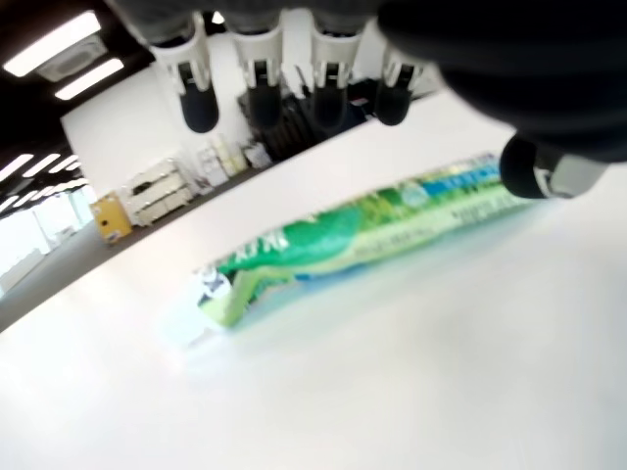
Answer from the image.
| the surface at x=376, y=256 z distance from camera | 14.5 cm. |
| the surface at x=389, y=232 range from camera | 14.0 cm. |
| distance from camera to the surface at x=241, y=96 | 558.9 cm. |
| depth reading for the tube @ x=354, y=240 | 14.0 cm. |
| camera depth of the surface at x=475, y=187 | 13.8 cm. |
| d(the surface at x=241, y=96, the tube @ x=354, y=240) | 590.2 cm. |
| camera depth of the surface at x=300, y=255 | 13.9 cm. |
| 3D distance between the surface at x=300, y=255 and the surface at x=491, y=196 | 7.2 cm. |
